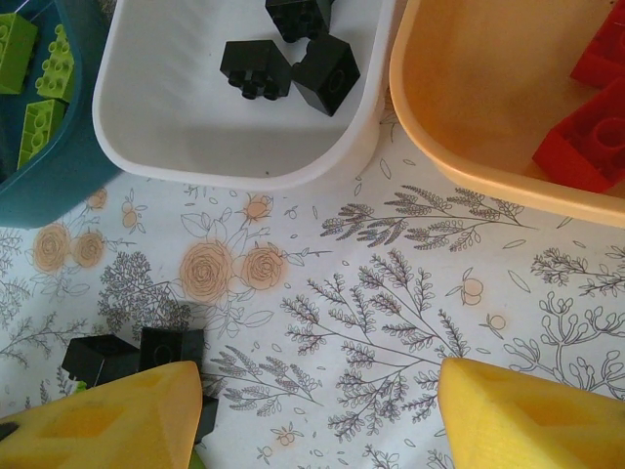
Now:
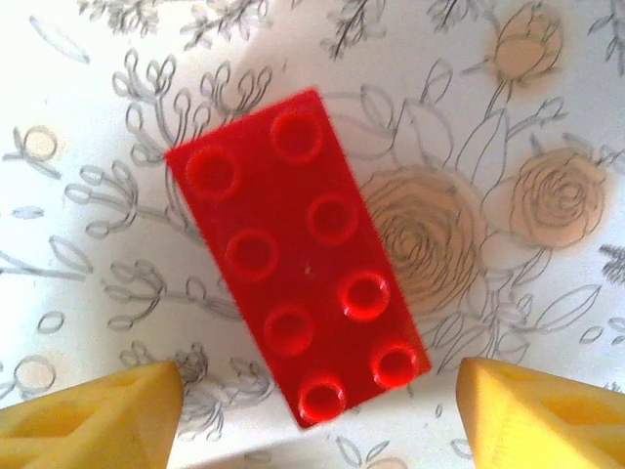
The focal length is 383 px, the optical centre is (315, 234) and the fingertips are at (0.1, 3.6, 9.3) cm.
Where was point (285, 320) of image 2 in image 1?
out of view
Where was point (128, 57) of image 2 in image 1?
[549, 294]
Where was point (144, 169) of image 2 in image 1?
[547, 345]
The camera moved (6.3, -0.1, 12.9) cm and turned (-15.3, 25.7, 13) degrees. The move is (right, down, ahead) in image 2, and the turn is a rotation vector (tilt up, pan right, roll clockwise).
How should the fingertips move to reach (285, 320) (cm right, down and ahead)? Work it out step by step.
In image 1: out of view, so can't triangulate
Depth ≈ 7.3 cm
Right of the camera = (x − centre x) × depth ÷ focal length = (285 − 315) × 7.3 ÷ 383 = -0.6 cm
Down from the camera = (y − centre y) × depth ÷ focal length = (320 − 234) × 7.3 ÷ 383 = 1.6 cm
Offset = (right, down, depth) − fingertips = (-0.6, 1.6, 7.3) − (0.1, 3.6, 9.3) = (-0.7, -2.0, -2.0) cm
Between the fingers? no
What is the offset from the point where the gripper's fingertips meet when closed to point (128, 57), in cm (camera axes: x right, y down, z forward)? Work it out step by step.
In image 1: (549, 294)
Lens distortion: small
Without the rotation = (549, 294) rotated by (15.3, -25.7, -13) degrees = (350, 160)
Shift in x = 350 − 128 = 222 px
Pixels from centre = 350 − 315 = 35 px
Depth = (focal length × move right − pixels from centre × move ahead) ÷ shift = (383 × 6.3 − 35 × 12.9) ÷ 222 = (2412.9 − 451.5) ÷ 222 = 1961.4 ÷ 222 = 8.8 cm
Right of the camera = (x − centre x) × depth ÷ focal length = (128 − 315) × 8.8 ÷ 383 = -4.3 cm
Down from the camera = (y − centre y) × depth ÷ focal length = (57 − 234) × 8.8 ÷ 383 = -4.1 cm
Offset = (right, down, depth) − fingertips = (-4.3, -4.1, 8.8) − (0.1, 3.6, 9.3) = (-4.4, -7.7, -0.5) cm
Between the fingers? no
